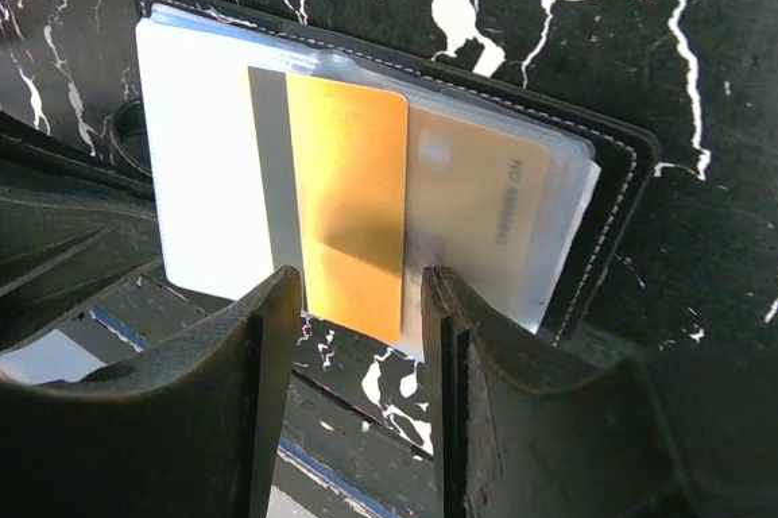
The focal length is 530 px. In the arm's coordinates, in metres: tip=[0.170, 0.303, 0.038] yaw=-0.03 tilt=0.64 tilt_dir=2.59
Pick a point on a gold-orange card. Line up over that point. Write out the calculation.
Gold-orange card: at (348, 204)
Spot straight below the gripper: (378, 258)
Offset right in the image ≈ -0.009 m
Offset up in the image ≈ 0.016 m
Image right, in the arm's axes = (cos(yaw), sin(yaw)) = (cos(-0.03), sin(-0.03)) = (1.000, -0.030)
Image up, in the arm's axes = (-sin(yaw), cos(yaw)) = (0.030, 1.000)
Move = offset right × image right + offset up × image up = -0.009 × (1.000, -0.030) + 0.016 × (0.030, 1.000) = (-0.009, 0.016) m
Target = tip + move = (0.170, 0.303) + (-0.009, 0.016) = (0.161, 0.319) m
Length of the move = √((-0.009)² + 0.016²) = 0.018 m
Already lined up (within 0.02 m)? 0.018 < 0.02, so yes
